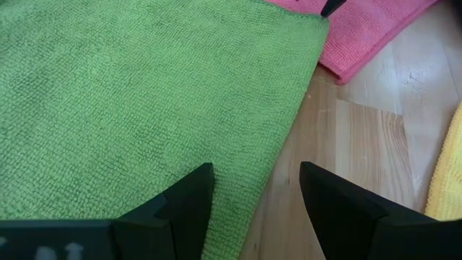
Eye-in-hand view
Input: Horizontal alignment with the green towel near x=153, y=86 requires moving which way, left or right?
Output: left
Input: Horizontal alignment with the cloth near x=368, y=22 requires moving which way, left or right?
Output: right
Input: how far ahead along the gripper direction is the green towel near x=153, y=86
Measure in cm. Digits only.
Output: 2.9
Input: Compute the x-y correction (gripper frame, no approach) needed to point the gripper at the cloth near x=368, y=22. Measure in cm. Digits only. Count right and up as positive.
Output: (8.9, 7.4)
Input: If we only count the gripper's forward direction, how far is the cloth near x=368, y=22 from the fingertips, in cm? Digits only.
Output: 9.0
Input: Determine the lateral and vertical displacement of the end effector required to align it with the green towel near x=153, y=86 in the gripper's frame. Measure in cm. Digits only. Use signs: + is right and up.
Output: (-5.3, 3.6)
